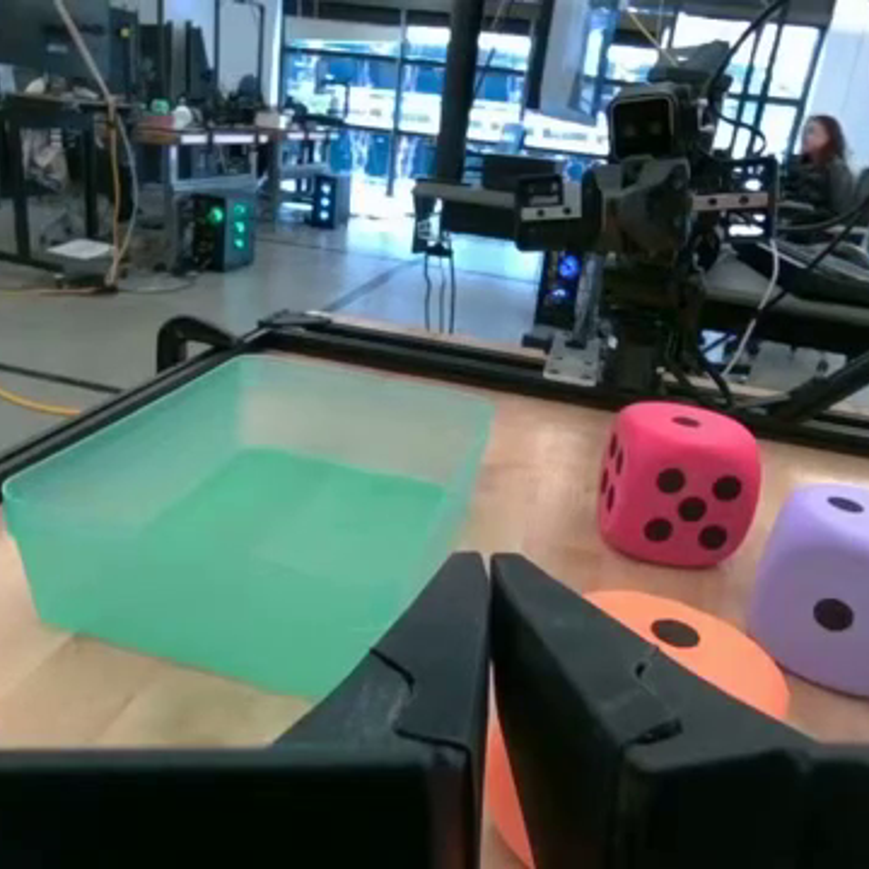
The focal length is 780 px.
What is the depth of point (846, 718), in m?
0.377
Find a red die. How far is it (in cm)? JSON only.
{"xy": [679, 469], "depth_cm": 46.4}
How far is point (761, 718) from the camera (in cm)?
6.3
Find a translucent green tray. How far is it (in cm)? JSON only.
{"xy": [240, 529], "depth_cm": 46.7}
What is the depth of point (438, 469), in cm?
56.0
